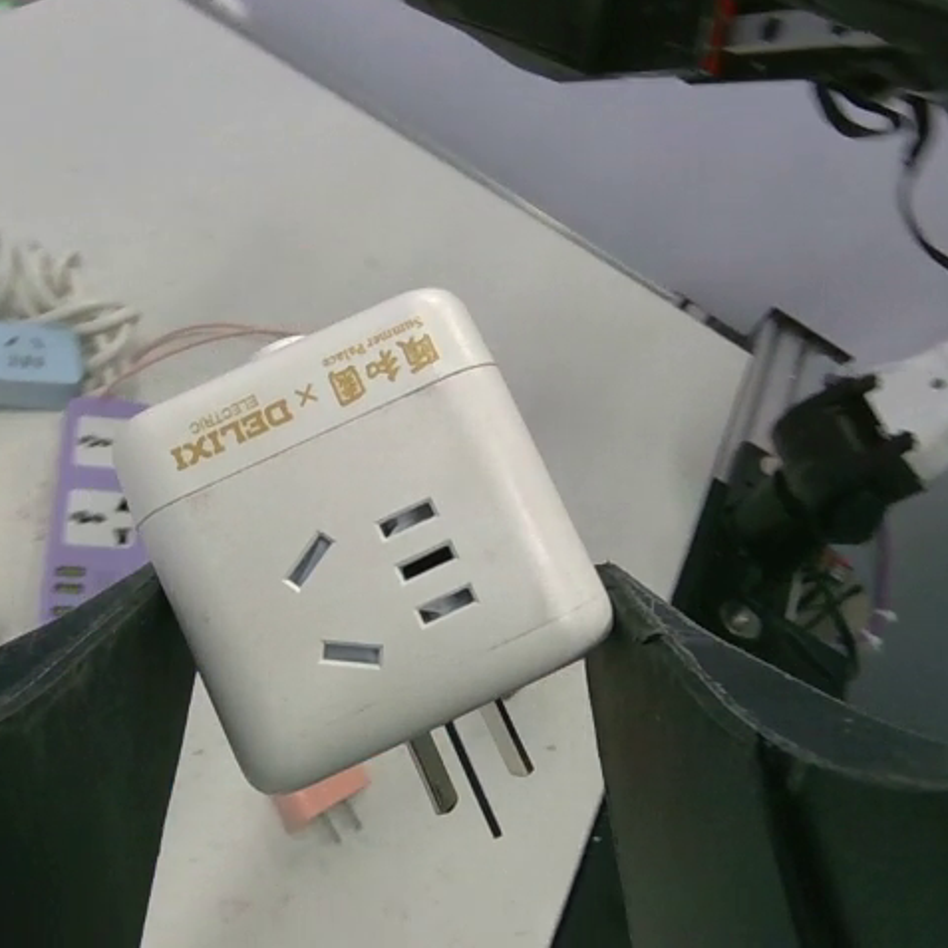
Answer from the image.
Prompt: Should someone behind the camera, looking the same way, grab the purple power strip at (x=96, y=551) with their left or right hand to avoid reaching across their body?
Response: left

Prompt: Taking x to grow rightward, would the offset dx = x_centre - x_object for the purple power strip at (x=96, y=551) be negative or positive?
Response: positive

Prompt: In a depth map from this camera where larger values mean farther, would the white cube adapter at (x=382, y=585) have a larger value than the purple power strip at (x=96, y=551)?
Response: no

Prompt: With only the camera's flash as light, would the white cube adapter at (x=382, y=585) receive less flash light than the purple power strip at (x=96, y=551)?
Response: no

